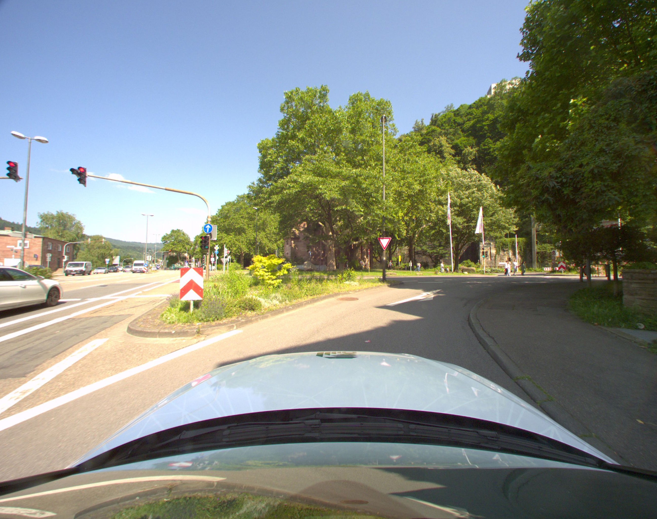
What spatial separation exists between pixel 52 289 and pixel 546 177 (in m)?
15.3

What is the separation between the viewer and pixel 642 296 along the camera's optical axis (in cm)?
471

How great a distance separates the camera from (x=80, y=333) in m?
5.35

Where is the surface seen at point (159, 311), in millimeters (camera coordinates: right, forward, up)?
(-4961, 7028, -1494)

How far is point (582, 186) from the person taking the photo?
5076mm

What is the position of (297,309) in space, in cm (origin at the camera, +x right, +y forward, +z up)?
(-109, 761, -158)

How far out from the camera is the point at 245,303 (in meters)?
6.86

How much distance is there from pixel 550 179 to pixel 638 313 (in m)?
3.06

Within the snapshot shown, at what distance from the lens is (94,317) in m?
6.87

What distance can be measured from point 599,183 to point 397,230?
33.3 metres

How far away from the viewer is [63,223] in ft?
202

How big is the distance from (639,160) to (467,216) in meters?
47.8

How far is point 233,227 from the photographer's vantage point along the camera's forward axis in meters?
75.1

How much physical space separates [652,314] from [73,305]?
1602cm

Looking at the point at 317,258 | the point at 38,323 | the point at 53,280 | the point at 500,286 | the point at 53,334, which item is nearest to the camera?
the point at 53,334

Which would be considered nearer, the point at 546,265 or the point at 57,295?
the point at 57,295

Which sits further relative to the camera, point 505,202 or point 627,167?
point 505,202

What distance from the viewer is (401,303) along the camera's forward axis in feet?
27.1

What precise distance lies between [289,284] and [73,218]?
3341 inches

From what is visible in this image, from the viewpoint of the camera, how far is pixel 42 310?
316 inches

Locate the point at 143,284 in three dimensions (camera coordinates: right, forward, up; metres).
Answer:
(-13.33, 17.28, -1.87)

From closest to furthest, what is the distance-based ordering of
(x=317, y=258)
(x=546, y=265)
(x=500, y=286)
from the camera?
(x=500, y=286), (x=317, y=258), (x=546, y=265)

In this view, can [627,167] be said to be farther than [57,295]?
No
